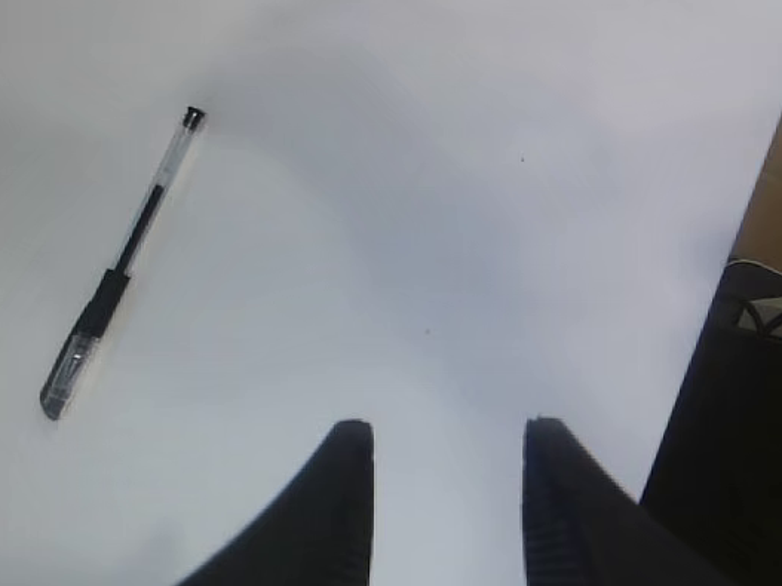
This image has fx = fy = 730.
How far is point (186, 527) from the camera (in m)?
0.310
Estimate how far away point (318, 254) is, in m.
0.330
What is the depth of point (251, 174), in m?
0.337
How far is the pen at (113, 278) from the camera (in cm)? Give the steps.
Real size ≈ 14.9 cm
Edge pixels: (45, 413), (200, 110)
Apparent size = sqrt((200 - 45)^2 + (413 - 110)^2) = 340 px
Depth = focal length * real size / apparent size = 730 * 14.9 / 340 = 32.0 cm
